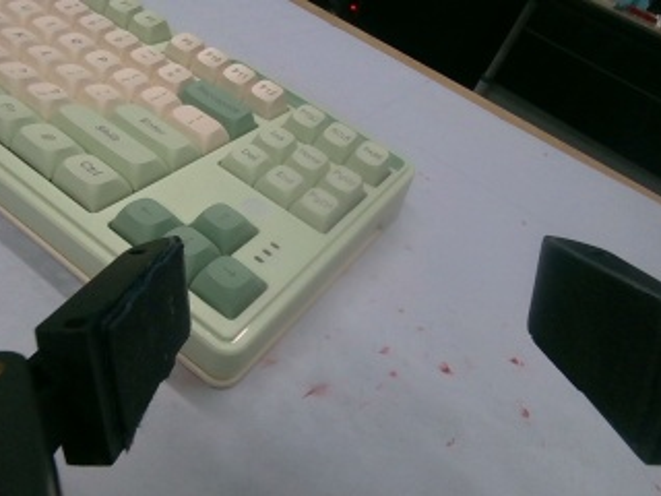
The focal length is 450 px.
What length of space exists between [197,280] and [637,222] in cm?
36.8

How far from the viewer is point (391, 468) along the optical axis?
0.151 meters

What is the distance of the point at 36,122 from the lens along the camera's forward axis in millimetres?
173

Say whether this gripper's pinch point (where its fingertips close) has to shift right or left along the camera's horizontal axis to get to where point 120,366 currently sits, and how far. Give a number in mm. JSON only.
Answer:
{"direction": "left", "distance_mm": 38}

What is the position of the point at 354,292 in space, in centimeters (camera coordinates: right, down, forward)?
(1.1, 2.0, 20.4)

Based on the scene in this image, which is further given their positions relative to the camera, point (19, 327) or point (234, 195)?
point (234, 195)

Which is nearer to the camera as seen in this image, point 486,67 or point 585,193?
point 585,193

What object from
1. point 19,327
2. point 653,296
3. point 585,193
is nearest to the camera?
point 653,296

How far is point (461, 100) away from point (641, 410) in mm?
407

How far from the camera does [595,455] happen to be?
18.4 centimetres

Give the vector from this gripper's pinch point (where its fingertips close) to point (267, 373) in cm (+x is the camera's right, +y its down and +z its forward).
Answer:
(-3.0, 3.8, 4.8)

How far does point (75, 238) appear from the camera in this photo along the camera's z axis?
0.495 feet

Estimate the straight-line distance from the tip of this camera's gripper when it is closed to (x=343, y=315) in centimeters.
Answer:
8.3

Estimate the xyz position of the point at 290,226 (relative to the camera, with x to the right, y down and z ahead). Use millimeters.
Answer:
(-16, -9, 182)

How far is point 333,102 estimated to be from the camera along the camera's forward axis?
339 millimetres

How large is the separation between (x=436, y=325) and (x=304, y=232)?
76 mm

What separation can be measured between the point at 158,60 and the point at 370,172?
0.121 metres

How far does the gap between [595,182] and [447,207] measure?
0.193m

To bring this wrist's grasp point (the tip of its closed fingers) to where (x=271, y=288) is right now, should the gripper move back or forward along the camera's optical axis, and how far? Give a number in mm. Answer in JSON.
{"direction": "forward", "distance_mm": 46}

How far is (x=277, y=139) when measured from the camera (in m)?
0.206

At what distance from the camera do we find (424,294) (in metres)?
0.219

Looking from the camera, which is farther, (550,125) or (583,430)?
(550,125)

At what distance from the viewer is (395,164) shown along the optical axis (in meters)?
0.234

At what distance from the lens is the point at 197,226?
0.164 metres

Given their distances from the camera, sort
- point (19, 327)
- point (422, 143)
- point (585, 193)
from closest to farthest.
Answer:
point (19, 327) < point (422, 143) < point (585, 193)

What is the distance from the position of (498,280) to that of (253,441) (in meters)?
0.164

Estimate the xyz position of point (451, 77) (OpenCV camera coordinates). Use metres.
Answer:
(0.454, -0.643, 1.695)
